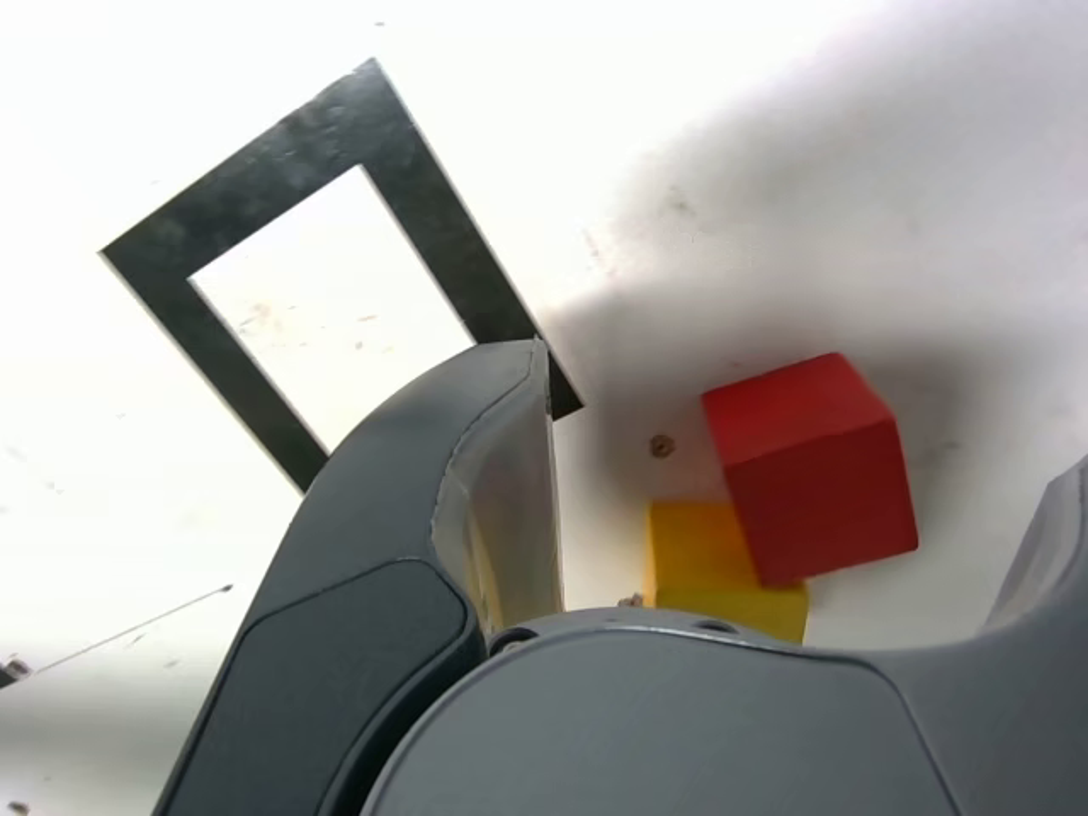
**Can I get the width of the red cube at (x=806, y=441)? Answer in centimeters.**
3.9

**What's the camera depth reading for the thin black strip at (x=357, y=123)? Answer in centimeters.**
16.5

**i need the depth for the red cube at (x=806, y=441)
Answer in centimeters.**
15.4

